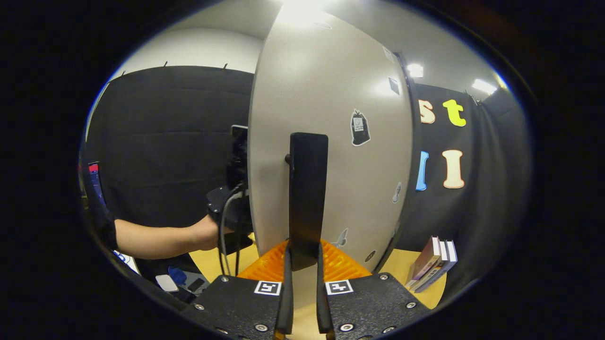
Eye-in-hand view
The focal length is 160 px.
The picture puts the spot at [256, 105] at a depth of 10 centimetres.
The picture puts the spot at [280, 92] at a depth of 11 centimetres.
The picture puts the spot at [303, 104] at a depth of 12 centimetres.
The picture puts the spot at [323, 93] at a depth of 13 centimetres.
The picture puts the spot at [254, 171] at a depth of 11 centimetres.
